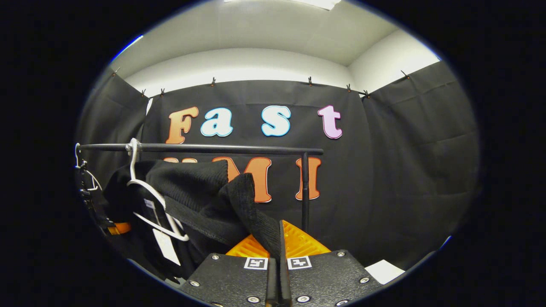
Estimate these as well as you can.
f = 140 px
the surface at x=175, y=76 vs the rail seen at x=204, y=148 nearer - The rail seen at x=204, y=148.
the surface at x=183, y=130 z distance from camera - 0.88 m.
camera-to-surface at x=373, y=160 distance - 0.96 m.
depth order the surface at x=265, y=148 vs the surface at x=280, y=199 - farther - The surface at x=280, y=199.
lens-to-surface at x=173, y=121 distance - 0.88 m.
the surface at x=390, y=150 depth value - 0.82 m.
